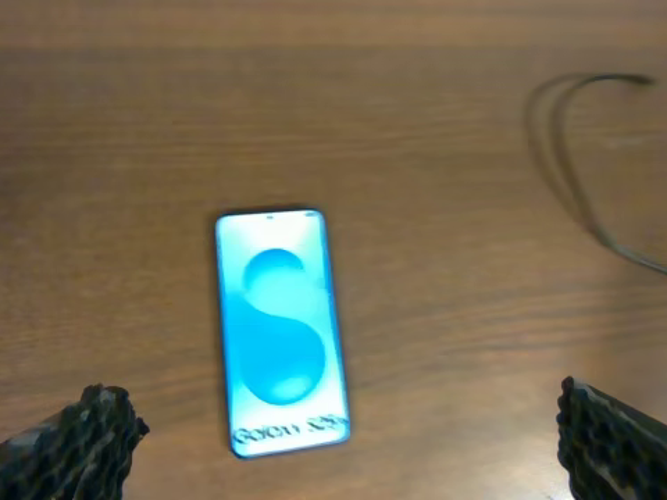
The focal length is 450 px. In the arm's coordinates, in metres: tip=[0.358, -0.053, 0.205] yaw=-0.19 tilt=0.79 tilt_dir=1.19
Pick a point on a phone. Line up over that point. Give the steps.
Phone: pixel (284, 363)
Spot straight below the gripper: (288, 402)
Offset right in the picture ≈ -0.005 m
Offset up in the picture ≈ 0.024 m
Picture right, in the arm's axes = (cos(yaw), sin(yaw)) = (cos(-0.19), sin(-0.19)) = (0.982, -0.189)
Picture up, in the arm's axes = (-sin(yaw), cos(yaw)) = (0.189, 0.982)
Move = offset right · picture right + offset up · picture up = -0.005 · (0.982, -0.189) + 0.024 · (0.189, 0.982) = (0.000, 0.025) m
Target = tip + move = (0.358, -0.053) + (0.000, 0.025) = (0.358, -0.028) m
Distance to move = √(0.000² + 0.025²) = 0.025 m
Lined up before moving (within 0.02 m)? 0.025 ≥ 0.02, so no
